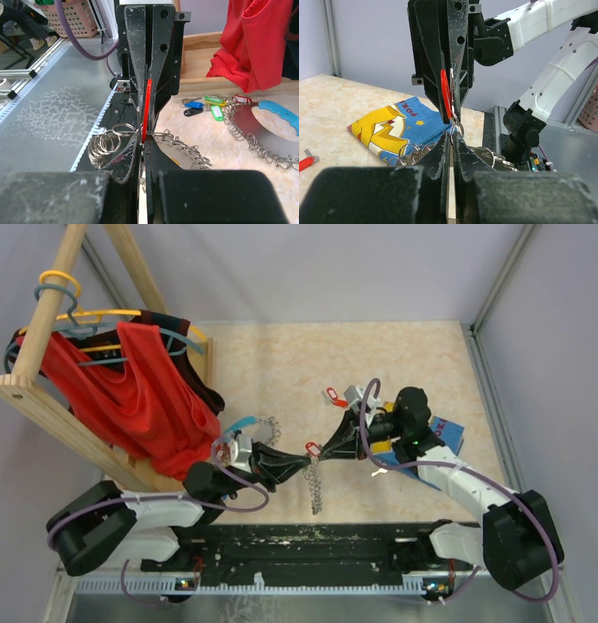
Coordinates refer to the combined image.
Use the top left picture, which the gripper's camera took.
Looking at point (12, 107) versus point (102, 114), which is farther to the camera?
point (12, 107)

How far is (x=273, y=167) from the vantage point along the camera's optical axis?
0.332m

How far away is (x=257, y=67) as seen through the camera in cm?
35.2

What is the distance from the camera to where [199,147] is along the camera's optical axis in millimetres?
391

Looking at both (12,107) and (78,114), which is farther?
(12,107)

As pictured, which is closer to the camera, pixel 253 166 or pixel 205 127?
pixel 253 166

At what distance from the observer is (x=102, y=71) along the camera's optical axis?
2.151 ft

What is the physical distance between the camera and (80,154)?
438 mm

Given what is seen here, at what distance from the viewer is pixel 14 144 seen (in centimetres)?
50.5

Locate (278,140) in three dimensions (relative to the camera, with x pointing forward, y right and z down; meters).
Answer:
(0.361, 0.257, 0.054)

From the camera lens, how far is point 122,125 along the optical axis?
0.469 meters

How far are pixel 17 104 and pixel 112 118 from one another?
39.0 centimetres

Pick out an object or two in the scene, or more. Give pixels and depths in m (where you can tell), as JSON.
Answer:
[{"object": "blue grip", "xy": [276, 111], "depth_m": 0.403}, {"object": "red garment", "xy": [259, 42], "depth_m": 0.313}, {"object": "key", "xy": [148, 105]}]

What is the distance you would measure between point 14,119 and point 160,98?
1.907ft

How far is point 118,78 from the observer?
0.607 meters

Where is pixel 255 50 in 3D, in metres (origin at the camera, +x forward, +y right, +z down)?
(0.327, 0.190, -0.114)

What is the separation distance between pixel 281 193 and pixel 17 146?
0.617 m

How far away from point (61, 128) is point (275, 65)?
526 millimetres
